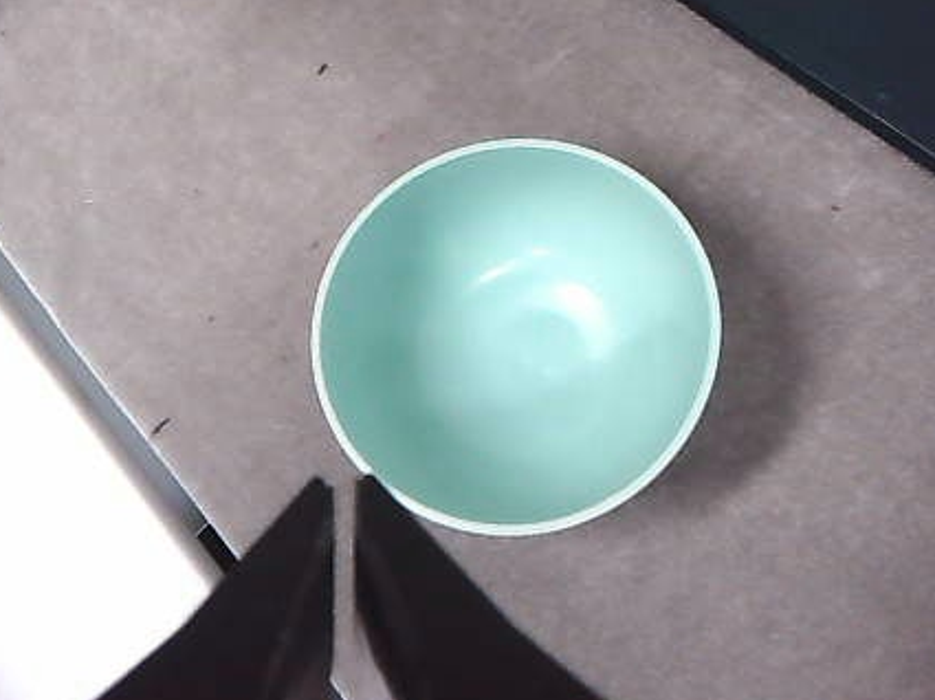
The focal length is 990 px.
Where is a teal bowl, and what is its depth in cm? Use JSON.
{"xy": [520, 320], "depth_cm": 34.5}
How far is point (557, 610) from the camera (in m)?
0.314
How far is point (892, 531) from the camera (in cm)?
28.9
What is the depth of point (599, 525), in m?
0.318
